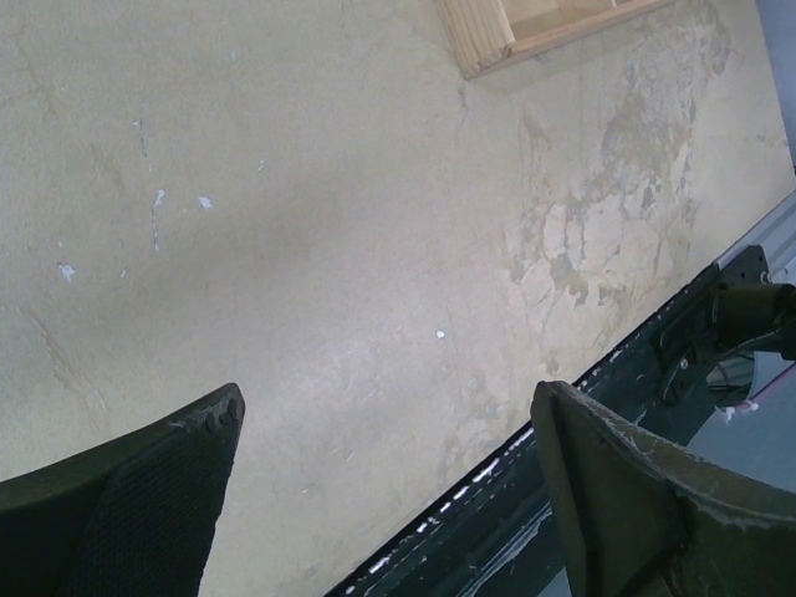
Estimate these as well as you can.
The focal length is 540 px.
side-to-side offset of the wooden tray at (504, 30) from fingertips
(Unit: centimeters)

Right 5.5 centimeters

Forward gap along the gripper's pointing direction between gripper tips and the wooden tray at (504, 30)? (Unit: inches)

10.1 inches

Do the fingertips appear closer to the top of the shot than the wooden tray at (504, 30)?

No

